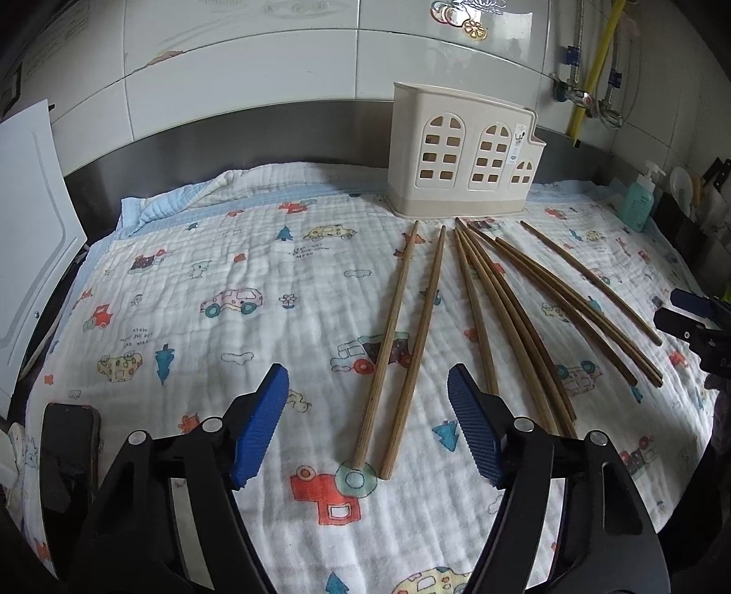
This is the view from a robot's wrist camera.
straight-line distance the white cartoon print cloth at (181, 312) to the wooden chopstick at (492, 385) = 0.23m
